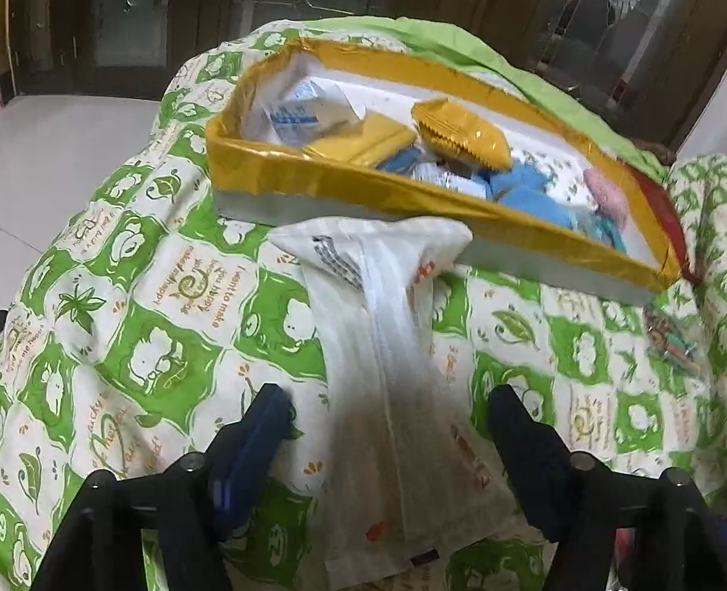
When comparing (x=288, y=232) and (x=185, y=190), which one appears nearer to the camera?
(x=288, y=232)

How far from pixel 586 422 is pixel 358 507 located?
12.1 cm

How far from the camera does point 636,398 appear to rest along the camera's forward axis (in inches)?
6.05

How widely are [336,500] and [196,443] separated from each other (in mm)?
50

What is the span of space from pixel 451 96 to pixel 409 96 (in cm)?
3.7

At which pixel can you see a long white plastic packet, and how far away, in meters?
[383,369], 0.092 meters

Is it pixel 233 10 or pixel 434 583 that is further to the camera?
pixel 233 10

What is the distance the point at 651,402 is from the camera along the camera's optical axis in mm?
152

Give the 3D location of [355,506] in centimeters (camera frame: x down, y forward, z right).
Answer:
(6.1, 9.0, -0.3)

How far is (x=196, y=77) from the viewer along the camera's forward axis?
0.268 metres

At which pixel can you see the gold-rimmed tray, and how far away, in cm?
(366,184), 13.4 cm

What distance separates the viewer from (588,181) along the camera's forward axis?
0.749 ft

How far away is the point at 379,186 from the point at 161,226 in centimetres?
10.2

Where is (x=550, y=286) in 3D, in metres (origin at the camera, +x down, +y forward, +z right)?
(-0.005, 0.188, 0.109)

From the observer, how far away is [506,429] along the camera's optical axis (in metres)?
0.089

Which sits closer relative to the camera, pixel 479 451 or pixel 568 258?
pixel 479 451

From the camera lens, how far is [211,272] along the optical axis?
141 mm

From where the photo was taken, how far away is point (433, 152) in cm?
22.1

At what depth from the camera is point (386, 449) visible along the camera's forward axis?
9.4 cm
